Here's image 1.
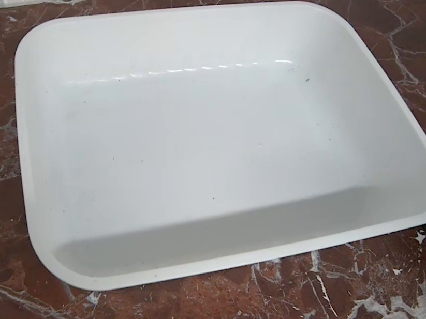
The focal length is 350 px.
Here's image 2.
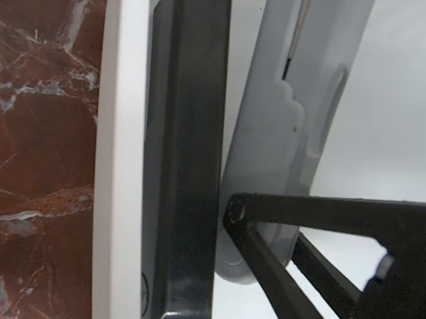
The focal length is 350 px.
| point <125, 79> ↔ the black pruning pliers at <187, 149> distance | 0.053 metres. |
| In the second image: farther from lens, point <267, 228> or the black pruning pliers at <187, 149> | Point <267, 228>. |
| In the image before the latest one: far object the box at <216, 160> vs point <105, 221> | The box at <216, 160>. |
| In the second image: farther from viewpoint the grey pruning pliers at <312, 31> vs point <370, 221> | The grey pruning pliers at <312, 31>. |
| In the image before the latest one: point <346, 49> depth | 0.426 metres. |
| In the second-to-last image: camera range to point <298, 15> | 0.433 metres. |
